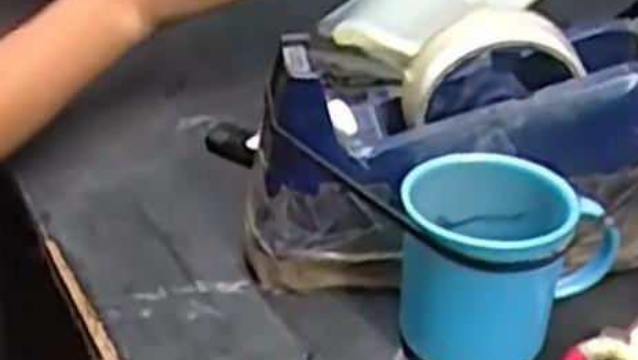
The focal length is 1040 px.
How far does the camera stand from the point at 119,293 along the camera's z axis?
1.744 feet

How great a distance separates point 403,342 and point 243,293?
0.292 feet

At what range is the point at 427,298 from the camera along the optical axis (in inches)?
18.92

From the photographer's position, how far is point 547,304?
0.48 metres

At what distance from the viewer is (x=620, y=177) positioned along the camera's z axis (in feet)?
1.67

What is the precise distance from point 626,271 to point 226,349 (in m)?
0.21

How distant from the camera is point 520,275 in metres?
0.47

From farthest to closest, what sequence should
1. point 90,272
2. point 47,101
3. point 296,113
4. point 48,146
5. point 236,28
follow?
point 236,28 → point 48,146 → point 47,101 → point 90,272 → point 296,113

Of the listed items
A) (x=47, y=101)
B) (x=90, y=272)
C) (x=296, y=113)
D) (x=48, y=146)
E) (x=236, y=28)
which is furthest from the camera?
(x=236, y=28)

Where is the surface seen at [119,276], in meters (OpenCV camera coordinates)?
(-0.106, 0.051, 0.544)

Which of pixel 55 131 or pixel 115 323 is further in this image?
pixel 55 131

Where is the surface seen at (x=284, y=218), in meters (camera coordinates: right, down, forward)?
(-0.017, 0.019, 0.517)

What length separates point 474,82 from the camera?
20.30 inches

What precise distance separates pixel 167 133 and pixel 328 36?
0.16 m

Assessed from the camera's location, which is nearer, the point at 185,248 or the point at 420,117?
the point at 420,117

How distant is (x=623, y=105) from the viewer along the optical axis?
50.1 cm

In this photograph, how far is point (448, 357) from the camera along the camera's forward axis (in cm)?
48.9

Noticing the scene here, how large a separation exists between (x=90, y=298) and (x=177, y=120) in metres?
0.17

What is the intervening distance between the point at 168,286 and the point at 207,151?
0.393 feet

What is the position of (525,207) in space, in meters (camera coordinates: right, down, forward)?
(0.098, 0.013, 0.505)

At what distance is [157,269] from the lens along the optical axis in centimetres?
55.1

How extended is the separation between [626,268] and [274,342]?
184 mm

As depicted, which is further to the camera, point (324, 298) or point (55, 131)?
point (55, 131)
